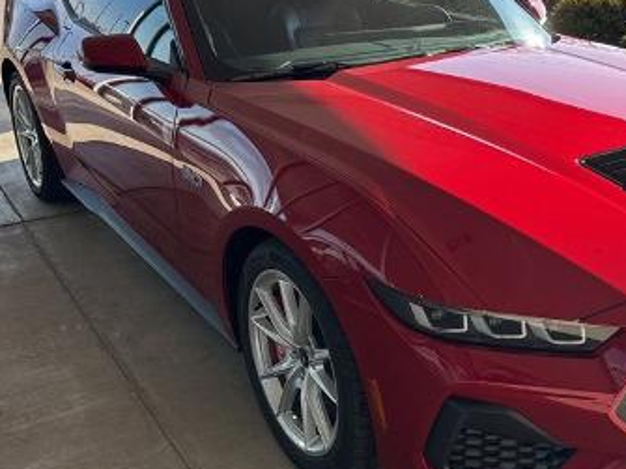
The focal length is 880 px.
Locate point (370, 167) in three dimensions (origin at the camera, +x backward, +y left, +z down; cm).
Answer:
(-232, -15, -18)

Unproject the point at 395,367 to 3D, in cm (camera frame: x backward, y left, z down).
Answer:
(-213, -20, 32)

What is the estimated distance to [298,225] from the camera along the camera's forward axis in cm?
239

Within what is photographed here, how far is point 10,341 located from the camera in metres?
3.69

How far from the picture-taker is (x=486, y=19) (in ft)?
12.0

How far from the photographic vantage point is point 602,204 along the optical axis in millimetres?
2123

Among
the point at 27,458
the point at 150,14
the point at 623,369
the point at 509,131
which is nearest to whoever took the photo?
the point at 623,369

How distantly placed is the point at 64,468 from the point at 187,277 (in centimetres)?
78

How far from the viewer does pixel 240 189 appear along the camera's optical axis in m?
2.70

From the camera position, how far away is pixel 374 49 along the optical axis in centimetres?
328

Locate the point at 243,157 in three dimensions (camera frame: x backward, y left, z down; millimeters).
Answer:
(-2700, 206, -233)

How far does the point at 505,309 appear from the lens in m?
1.94

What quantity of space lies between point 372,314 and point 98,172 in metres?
2.31

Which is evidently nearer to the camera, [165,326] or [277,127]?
[277,127]

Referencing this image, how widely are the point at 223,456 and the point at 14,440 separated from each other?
72cm

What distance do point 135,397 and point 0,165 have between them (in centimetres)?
332

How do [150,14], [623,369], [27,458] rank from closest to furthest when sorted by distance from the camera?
1. [623,369]
2. [27,458]
3. [150,14]

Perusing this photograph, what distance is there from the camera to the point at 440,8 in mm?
3696

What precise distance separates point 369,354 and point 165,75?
1489 millimetres

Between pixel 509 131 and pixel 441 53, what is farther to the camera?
pixel 441 53

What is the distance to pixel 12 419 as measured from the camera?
3156mm

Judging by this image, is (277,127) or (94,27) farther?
(94,27)

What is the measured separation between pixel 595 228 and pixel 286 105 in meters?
1.10
